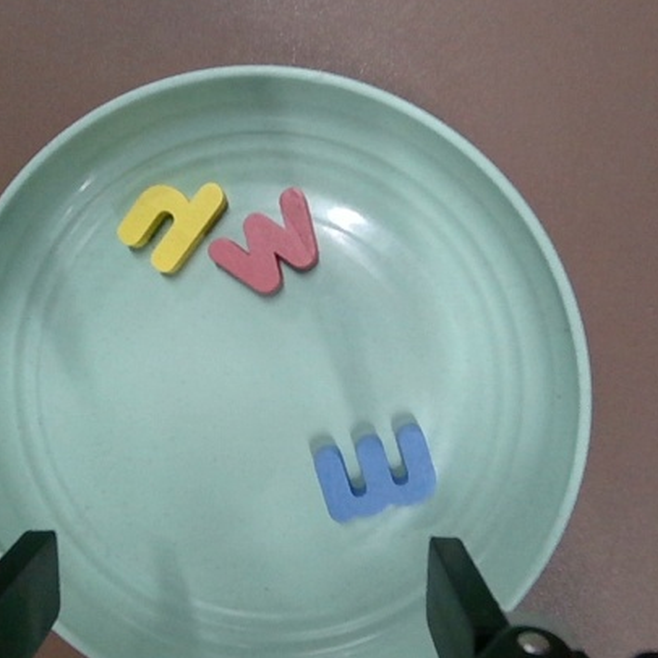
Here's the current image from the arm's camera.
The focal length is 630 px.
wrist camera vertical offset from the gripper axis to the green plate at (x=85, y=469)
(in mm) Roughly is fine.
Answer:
Up: 8mm.
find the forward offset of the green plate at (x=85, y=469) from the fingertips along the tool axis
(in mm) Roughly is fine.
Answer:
57mm.
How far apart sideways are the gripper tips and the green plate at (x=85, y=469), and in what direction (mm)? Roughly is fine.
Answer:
Left: 60mm.
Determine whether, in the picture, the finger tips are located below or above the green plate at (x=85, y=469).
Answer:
Below.
